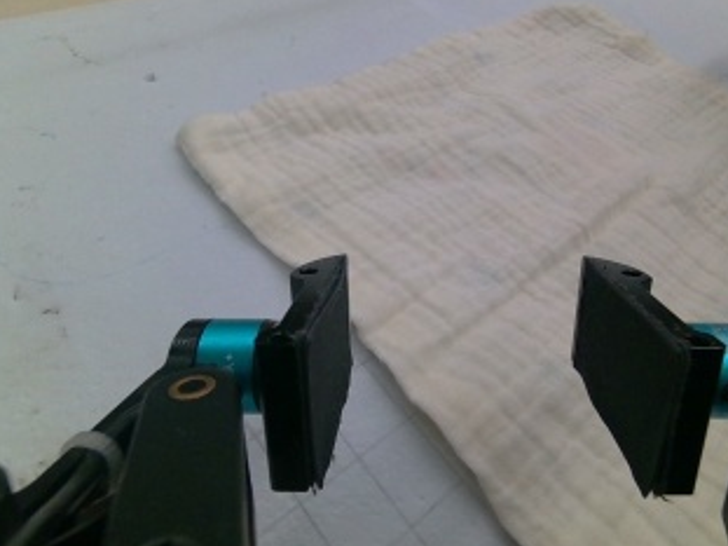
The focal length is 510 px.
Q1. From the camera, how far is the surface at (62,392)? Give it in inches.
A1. Estimated at 6.2 inches.

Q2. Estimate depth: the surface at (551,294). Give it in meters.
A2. 0.188 meters or so.

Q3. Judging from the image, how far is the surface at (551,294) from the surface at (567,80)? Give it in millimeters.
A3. That's roughly 168 millimeters.

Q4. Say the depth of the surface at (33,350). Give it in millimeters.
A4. 167 millimeters.

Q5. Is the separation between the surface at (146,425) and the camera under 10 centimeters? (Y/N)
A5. Y.

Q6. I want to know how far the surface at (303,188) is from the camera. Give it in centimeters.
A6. 21.9 centimeters, roughly.

